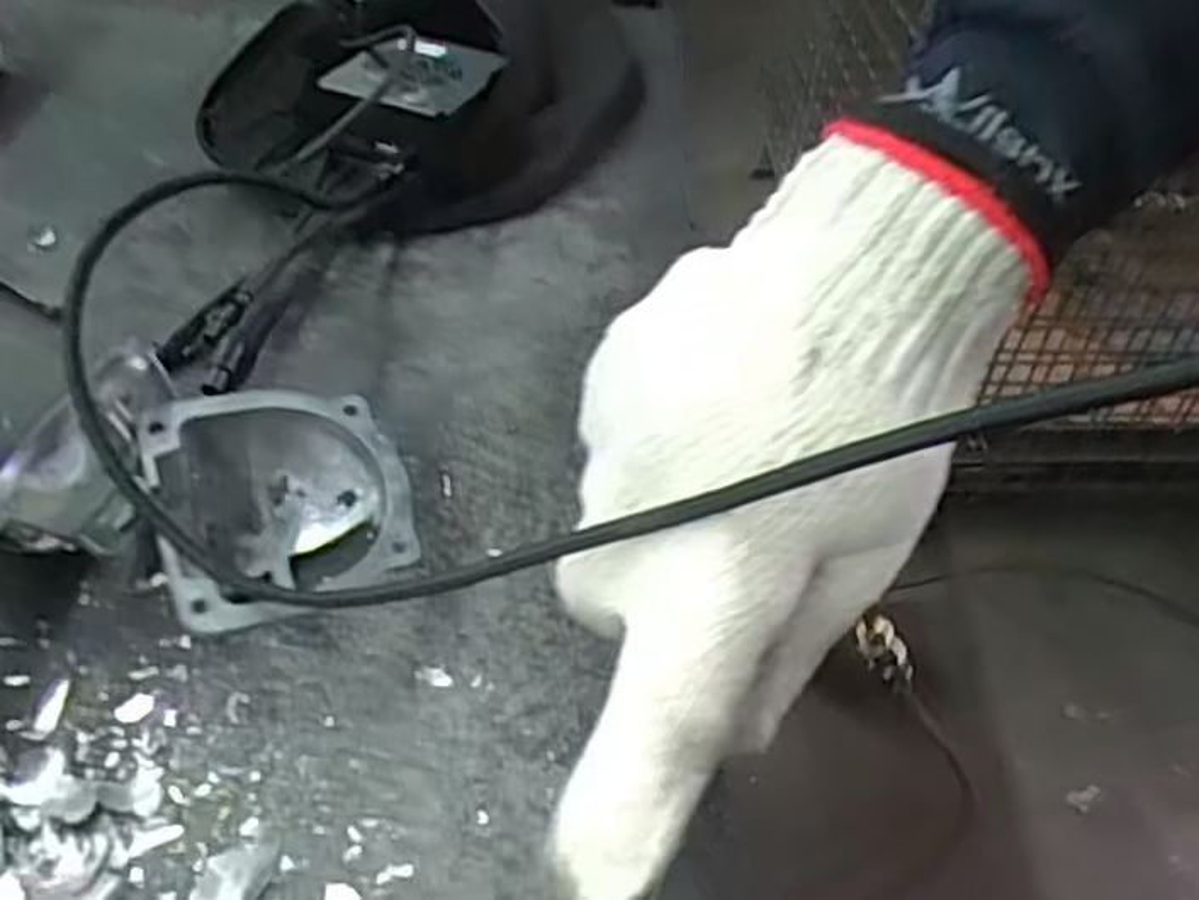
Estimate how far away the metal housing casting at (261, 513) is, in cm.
35.5
